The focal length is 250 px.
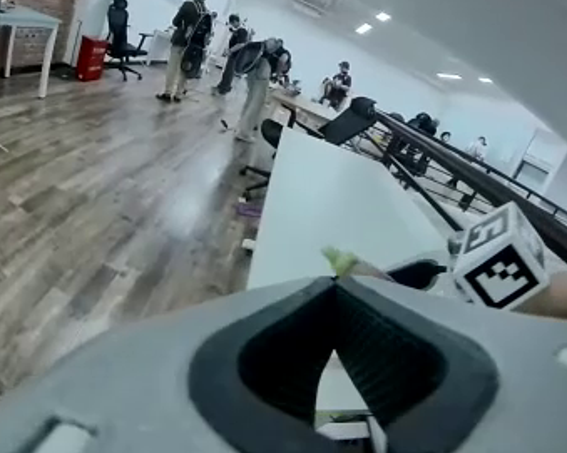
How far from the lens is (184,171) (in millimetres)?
2061

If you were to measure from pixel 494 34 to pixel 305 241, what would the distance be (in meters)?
3.72

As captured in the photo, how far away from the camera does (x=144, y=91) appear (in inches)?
124.47

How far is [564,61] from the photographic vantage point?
5.465ft

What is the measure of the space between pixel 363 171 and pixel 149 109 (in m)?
2.81

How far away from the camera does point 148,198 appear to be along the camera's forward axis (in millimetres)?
1643

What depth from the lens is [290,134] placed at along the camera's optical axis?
44.83 inches

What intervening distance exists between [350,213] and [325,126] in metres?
1.67

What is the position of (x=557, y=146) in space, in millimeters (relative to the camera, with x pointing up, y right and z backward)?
(1354, 5819, -3266)

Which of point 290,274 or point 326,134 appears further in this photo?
point 326,134

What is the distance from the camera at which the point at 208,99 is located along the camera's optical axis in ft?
13.29

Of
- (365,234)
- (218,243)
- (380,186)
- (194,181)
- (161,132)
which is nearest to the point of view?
(365,234)

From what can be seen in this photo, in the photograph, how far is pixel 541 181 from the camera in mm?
3776

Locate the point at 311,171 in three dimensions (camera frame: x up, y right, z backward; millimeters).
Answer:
(192, 97, -869)

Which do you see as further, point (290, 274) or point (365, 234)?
point (365, 234)

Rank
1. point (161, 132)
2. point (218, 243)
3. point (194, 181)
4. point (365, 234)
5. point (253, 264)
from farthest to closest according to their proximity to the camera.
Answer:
point (161, 132), point (194, 181), point (218, 243), point (365, 234), point (253, 264)

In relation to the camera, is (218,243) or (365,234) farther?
(218,243)

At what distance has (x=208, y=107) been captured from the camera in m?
3.64

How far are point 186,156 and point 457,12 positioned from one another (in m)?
3.49

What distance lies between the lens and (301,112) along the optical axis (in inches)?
83.92

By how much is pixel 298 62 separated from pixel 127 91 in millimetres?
4425

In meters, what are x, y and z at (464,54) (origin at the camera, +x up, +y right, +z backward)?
(2.121, 2.266, -2.162)

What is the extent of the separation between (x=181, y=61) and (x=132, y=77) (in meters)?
1.09
